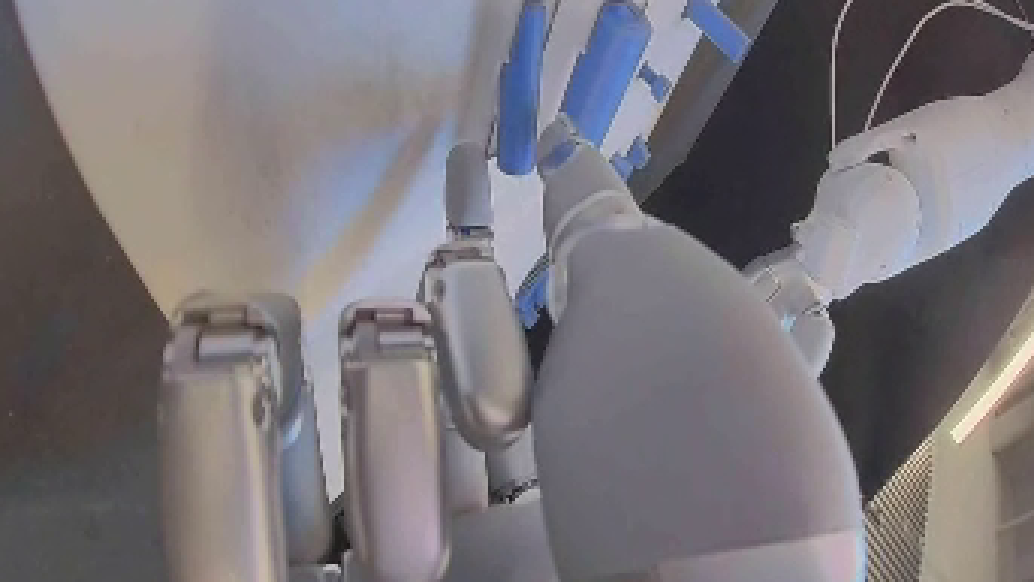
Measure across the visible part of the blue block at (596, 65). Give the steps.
Actual span ~ 2.0 cm
Opposite edges: (578, 58), (628, 80)
Span in the image = sqrt((628 - 578)**2 + (80 - 58)**2) = 55 px
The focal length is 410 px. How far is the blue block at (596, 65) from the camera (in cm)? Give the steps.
Distance from the camera = focal length * actual span / span in the image = 410 * 2.0 / 55 = 14.9 cm
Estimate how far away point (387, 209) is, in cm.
13.9
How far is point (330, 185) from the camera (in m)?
0.11
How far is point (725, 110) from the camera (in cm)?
69.5
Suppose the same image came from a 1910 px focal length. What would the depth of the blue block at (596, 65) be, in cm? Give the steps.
Distance from the camera = focal length * actual span / span in the image = 1910 * 2.0 / 55 = 69.5 cm
